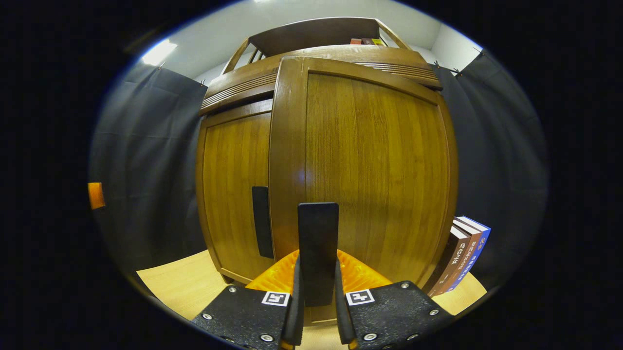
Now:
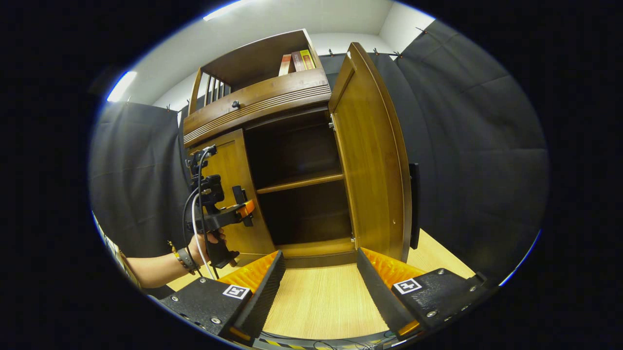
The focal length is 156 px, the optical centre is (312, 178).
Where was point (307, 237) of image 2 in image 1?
hidden
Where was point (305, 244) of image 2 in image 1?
hidden
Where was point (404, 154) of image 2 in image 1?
moved
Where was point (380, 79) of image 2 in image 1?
moved
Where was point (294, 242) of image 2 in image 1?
hidden
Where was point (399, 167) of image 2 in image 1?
moved
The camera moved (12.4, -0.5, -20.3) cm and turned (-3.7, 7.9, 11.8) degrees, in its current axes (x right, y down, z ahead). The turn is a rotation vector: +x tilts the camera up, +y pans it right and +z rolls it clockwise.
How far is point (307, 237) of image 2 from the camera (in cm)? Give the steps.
Same point in image 1: hidden, so can't triangulate
Estimated depth ≈ 60.7 cm
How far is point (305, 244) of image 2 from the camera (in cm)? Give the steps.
Same point in image 1: hidden, so can't triangulate
Estimated depth ≈ 55.0 cm
